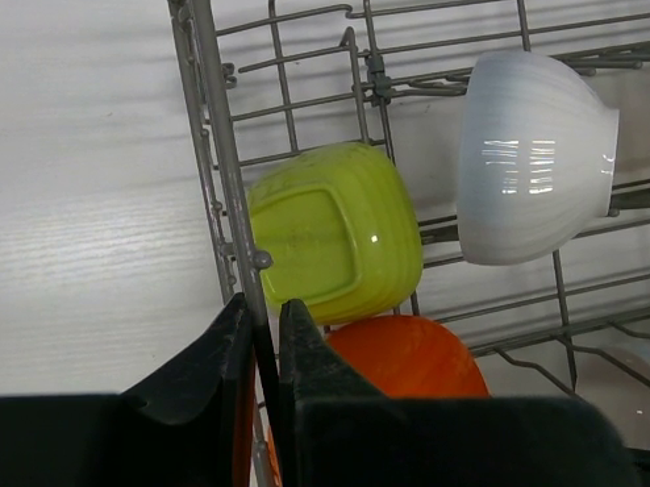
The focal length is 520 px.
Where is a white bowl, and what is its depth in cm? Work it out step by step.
Pixel: (540, 134)
Endpoints: (527, 260), (546, 57)
Size in the image = sqrt((546 - 527)^2 + (260 - 57)^2) = 204 px
Physical size ≈ 9.9 cm
Depth = focal length * physical size / size in the image = 520 * 9.9 / 204 = 25.2 cm
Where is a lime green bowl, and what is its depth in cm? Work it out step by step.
Pixel: (332, 213)
Endpoints: (319, 149), (353, 320)
Size in the image = sqrt((353 - 319)^2 + (320 - 149)^2) = 174 px
Physical size ≈ 9.6 cm
Depth = focal length * physical size / size in the image = 520 * 9.6 / 174 = 28.7 cm
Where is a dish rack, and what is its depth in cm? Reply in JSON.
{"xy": [373, 92], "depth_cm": 35.3}
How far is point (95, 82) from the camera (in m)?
0.35
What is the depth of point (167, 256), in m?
0.36
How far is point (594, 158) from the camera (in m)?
0.24
